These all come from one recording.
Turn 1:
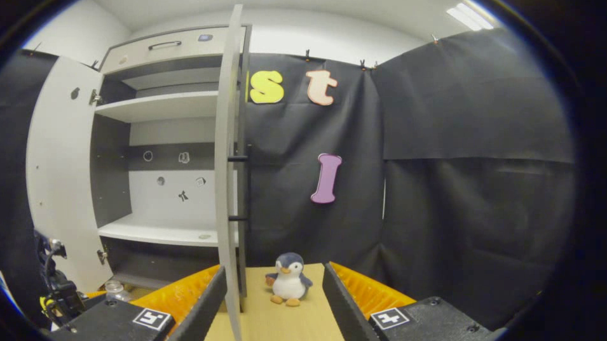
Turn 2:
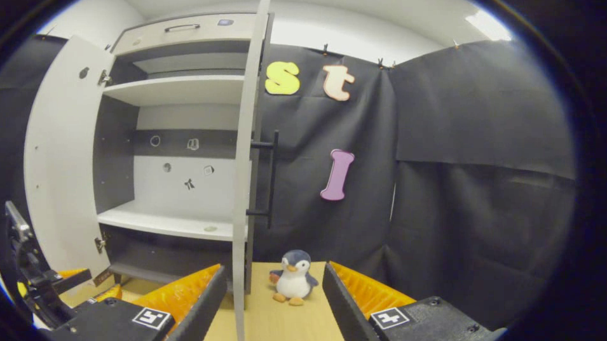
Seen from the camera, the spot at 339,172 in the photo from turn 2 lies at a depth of 101 cm.
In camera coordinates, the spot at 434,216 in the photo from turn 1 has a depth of 84 cm.
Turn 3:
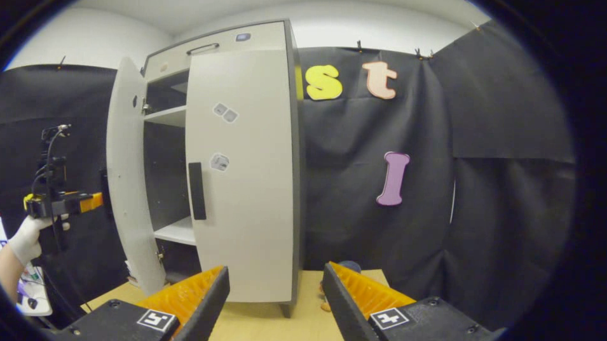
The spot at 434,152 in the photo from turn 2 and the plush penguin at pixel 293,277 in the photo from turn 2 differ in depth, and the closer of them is the plush penguin at pixel 293,277 in the photo from turn 2.
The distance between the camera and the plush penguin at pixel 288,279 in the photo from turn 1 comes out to 63 cm.
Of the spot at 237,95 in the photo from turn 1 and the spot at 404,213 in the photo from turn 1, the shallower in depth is the spot at 237,95 in the photo from turn 1.
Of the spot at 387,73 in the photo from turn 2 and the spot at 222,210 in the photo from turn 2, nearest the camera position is the spot at 222,210 in the photo from turn 2.
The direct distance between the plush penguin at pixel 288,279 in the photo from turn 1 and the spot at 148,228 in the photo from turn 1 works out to 52 cm.
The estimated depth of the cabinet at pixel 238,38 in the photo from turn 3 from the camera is 46 cm.
